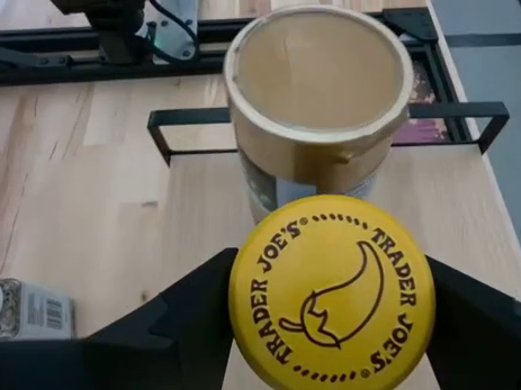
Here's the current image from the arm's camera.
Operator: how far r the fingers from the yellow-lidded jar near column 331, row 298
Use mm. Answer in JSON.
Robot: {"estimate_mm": 29}
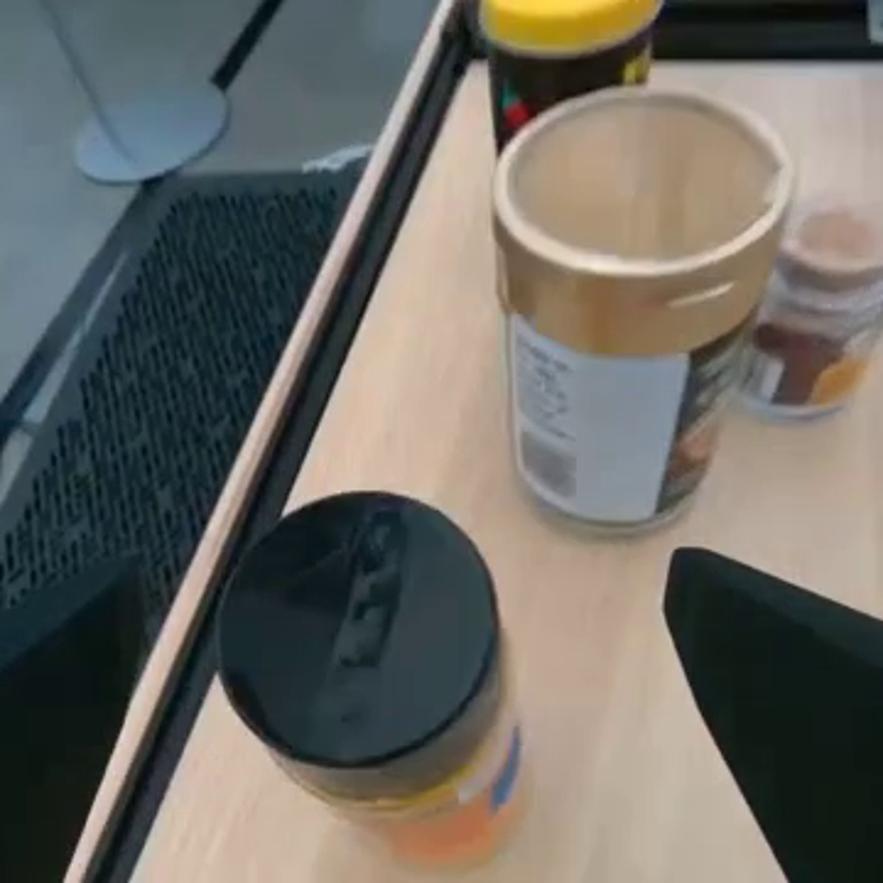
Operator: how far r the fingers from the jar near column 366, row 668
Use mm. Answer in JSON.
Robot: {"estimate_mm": 15}
